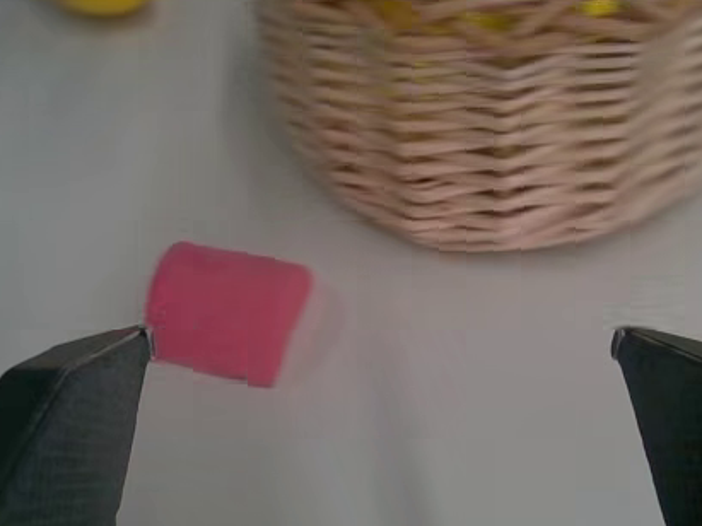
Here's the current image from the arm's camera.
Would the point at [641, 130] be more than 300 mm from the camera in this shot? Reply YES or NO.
NO
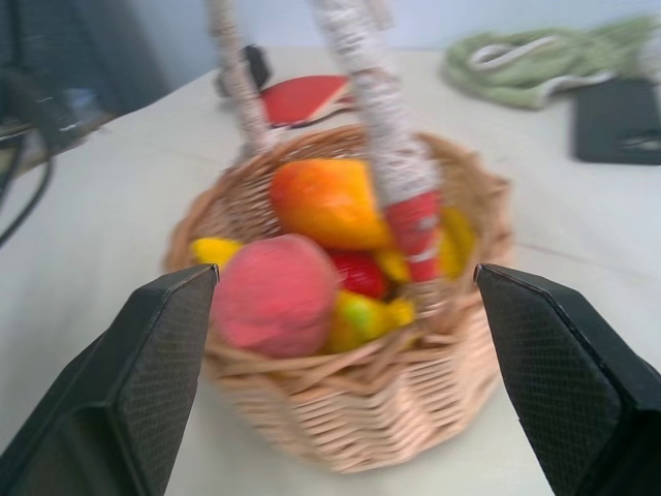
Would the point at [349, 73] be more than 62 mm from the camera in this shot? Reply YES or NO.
YES
